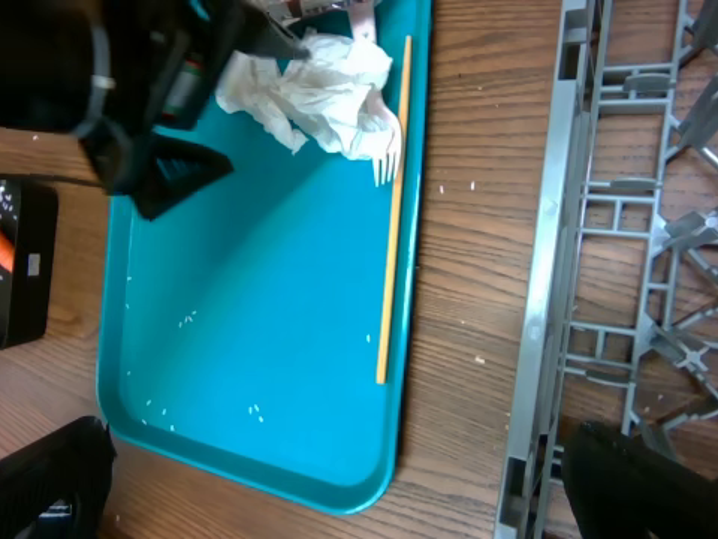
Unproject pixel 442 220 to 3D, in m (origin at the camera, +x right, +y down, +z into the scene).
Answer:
(0.055, -0.032, 0.327)

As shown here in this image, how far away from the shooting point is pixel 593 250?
0.932ft

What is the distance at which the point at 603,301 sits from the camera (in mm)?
282

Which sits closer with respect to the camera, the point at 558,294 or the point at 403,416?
the point at 558,294

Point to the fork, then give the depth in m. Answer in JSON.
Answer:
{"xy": [389, 159], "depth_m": 0.334}

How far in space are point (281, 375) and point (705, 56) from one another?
1.086 ft

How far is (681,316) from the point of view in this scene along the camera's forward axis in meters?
0.263

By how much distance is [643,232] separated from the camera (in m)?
0.265

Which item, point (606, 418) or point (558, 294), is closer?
point (558, 294)

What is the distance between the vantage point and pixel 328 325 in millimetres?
357

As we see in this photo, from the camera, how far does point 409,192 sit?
329 millimetres

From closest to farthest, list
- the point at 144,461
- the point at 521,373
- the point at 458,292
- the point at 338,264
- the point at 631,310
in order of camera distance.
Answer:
the point at 521,373 < the point at 631,310 < the point at 458,292 < the point at 338,264 < the point at 144,461

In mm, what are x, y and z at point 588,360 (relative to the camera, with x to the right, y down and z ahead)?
(125, 50, 271)

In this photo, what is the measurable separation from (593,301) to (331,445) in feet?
0.662

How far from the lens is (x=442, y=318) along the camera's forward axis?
0.326 m

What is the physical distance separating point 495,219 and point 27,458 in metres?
0.285

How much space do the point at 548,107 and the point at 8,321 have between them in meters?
0.521

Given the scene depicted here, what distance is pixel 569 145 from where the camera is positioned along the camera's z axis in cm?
20.3
